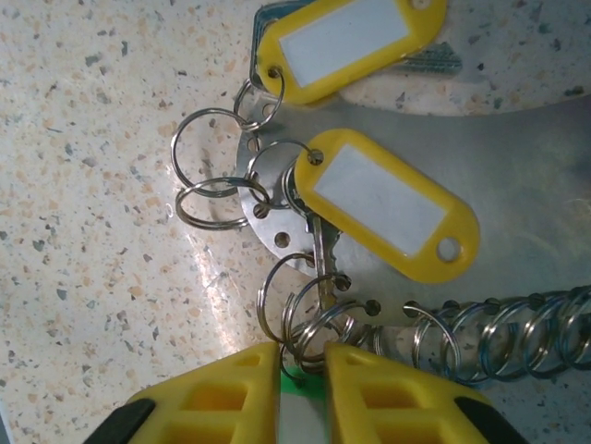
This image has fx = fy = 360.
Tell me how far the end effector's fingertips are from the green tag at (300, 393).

It's 1.4 cm.

